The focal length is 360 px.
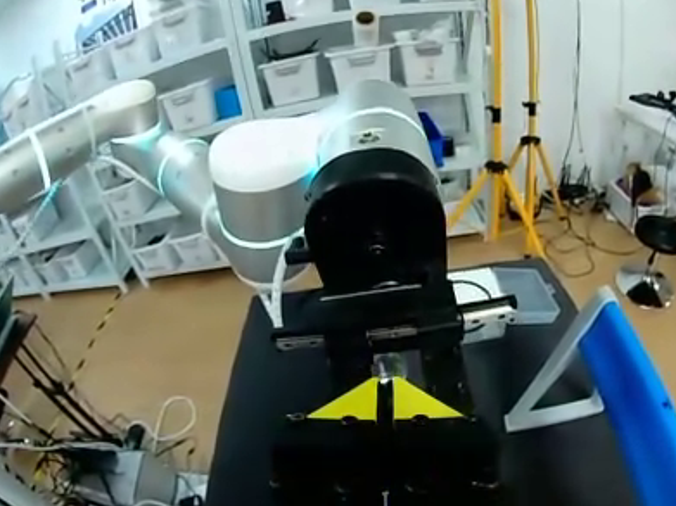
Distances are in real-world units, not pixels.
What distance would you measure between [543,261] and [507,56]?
69.41 inches

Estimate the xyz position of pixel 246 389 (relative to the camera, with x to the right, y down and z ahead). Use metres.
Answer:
(-0.177, 0.253, 0.636)

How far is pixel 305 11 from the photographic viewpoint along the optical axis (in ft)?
4.827

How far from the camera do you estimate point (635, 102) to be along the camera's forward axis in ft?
5.046

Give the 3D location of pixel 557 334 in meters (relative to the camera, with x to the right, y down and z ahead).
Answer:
(0.400, 0.153, 0.573)

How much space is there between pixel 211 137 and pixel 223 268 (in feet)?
2.842

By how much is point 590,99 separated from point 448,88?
1.323 meters

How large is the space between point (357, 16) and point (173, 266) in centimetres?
184.3

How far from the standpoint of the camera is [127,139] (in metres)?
0.516

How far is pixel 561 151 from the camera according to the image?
7.199 ft

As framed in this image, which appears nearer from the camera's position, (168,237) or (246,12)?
(246,12)

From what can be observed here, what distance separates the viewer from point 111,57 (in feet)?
5.045

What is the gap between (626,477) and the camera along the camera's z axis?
32.1 centimetres

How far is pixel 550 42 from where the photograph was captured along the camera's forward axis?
177.0cm

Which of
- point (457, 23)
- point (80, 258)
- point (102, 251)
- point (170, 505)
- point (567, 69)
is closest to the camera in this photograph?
point (170, 505)

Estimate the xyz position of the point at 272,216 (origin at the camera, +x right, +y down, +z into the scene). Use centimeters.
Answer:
(-6.0, -3.3, 32.5)

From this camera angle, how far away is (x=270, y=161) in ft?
1.013

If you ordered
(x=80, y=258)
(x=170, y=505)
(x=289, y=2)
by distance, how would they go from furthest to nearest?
1. (x=80, y=258)
2. (x=289, y=2)
3. (x=170, y=505)

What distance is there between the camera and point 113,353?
190.4 centimetres

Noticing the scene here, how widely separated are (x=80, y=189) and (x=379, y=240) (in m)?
3.082

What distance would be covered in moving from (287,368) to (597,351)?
20.76 inches

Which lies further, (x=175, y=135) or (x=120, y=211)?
(x=120, y=211)

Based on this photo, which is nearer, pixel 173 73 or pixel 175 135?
pixel 175 135
